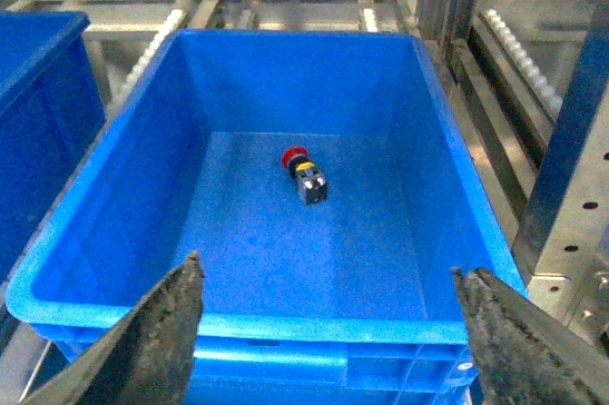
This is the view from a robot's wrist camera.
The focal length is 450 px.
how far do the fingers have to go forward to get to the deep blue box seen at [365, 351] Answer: 10.4 centimetres or so.
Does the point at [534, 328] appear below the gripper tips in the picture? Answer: Yes.
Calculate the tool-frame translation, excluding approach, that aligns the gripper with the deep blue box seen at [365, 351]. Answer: Go 3.4 centimetres right and 15.2 centimetres down.
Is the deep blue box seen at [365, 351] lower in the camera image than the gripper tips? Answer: Yes.
